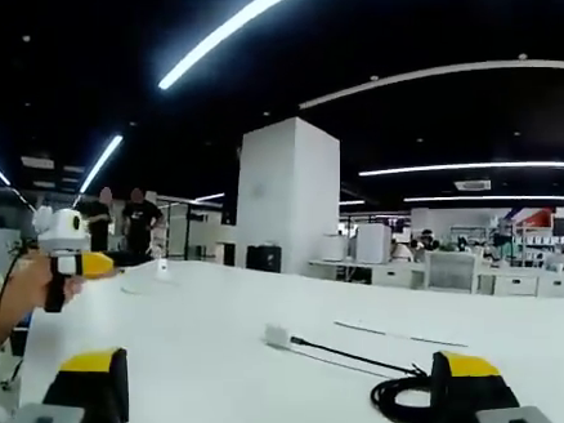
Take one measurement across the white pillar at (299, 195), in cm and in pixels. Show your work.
Physical size ~ 140.1 cm
Endpoints: (238, 192), (337, 197)
Apparent size = sqrt((337 - 238)**2 + (197 - 192)**2) = 99 px
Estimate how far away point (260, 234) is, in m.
3.512
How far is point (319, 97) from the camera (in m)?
2.935
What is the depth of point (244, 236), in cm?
372.4
